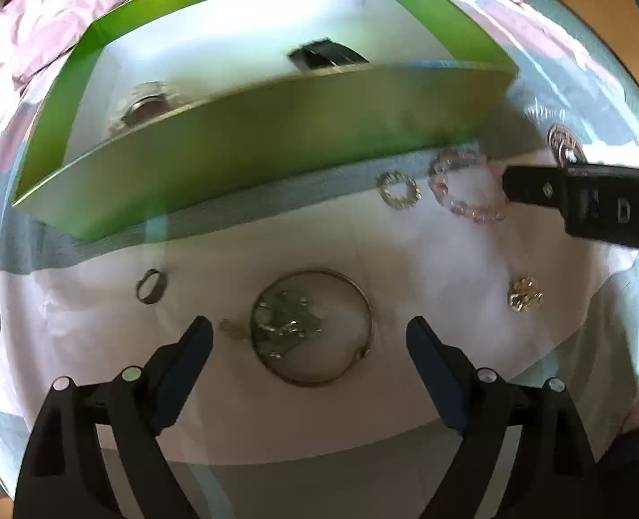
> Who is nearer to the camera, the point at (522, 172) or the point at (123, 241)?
the point at (522, 172)
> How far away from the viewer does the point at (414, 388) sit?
~126 mm
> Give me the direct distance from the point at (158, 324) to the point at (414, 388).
~142 mm
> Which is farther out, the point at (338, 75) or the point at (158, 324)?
the point at (158, 324)
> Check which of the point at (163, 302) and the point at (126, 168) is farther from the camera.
the point at (163, 302)
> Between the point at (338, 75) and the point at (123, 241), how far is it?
~155 mm
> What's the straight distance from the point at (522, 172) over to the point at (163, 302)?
~201 mm
